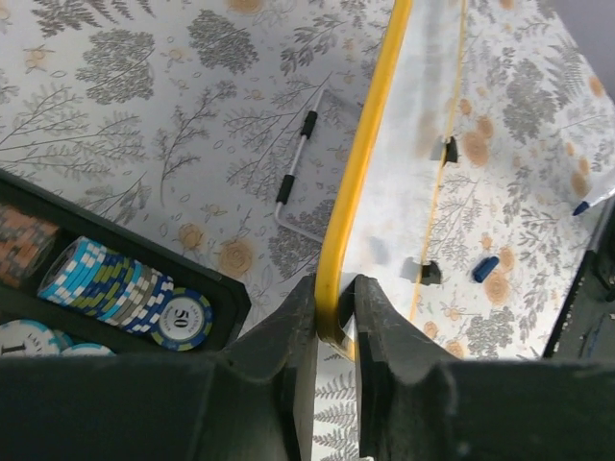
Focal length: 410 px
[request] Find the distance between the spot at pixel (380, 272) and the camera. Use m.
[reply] around 0.169m
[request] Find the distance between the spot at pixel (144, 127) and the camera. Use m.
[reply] around 0.336m
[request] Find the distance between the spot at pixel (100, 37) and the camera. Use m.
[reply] around 0.336m
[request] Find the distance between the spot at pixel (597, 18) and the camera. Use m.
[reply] around 0.677m
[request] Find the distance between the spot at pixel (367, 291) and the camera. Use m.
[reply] around 0.118m
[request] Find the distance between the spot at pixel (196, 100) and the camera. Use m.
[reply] around 0.358m
